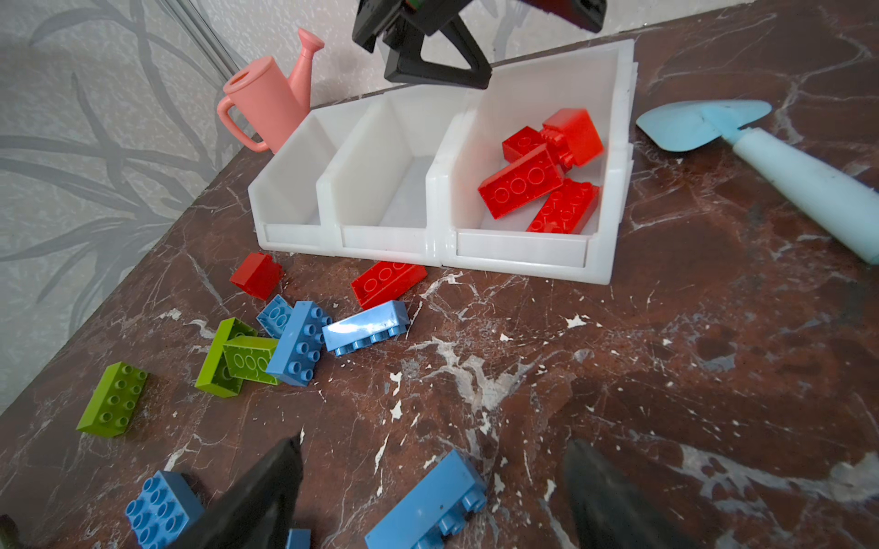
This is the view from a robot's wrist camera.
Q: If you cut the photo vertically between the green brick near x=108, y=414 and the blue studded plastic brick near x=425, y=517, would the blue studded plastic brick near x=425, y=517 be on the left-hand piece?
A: No
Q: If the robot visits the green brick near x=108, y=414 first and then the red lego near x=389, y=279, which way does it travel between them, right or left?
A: Right
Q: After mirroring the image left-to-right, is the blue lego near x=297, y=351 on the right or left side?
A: Right
